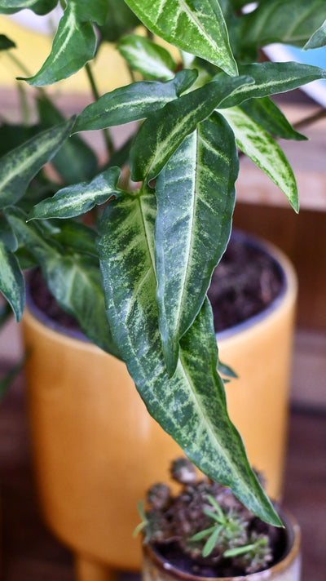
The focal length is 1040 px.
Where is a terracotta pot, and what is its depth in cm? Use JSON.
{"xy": [124, 433], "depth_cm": 55.1}
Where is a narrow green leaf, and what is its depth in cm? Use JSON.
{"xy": [147, 361], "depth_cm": 39.5}
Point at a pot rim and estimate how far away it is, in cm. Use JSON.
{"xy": [224, 334], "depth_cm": 53.8}
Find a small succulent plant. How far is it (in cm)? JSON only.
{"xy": [205, 523], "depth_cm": 47.8}
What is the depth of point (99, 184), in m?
0.41
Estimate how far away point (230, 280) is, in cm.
60.7
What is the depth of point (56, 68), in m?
0.40
